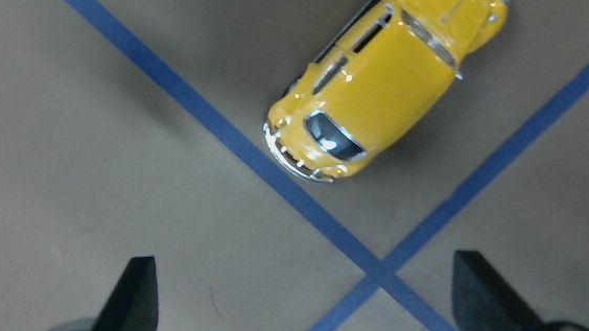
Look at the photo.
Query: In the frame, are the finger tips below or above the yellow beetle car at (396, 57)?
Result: Below.
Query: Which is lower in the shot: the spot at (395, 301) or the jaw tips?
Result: The spot at (395, 301).
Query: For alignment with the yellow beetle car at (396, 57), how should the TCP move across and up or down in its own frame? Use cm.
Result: Right: 3.9 cm, up: 6.8 cm.
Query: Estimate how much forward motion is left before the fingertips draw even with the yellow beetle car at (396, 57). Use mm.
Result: 37 mm.
